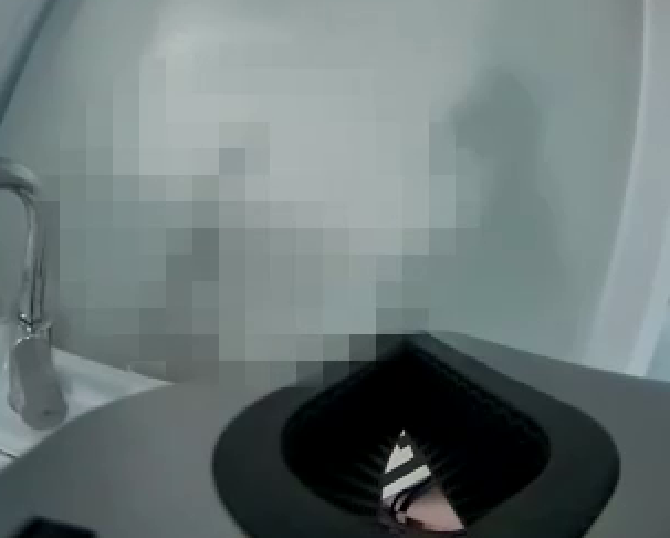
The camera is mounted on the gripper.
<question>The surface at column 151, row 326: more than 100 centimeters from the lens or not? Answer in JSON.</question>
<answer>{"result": false}</answer>
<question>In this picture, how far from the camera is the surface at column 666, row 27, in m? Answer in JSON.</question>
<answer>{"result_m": 0.681}</answer>
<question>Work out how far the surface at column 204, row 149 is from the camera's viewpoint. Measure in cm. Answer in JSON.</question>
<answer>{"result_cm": 49.2}</answer>
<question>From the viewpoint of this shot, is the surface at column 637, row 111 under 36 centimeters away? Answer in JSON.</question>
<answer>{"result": false}</answer>
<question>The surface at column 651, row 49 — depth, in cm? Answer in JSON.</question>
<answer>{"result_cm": 75.3}</answer>
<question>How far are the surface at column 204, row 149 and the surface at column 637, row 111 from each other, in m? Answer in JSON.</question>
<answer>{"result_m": 1.421}</answer>
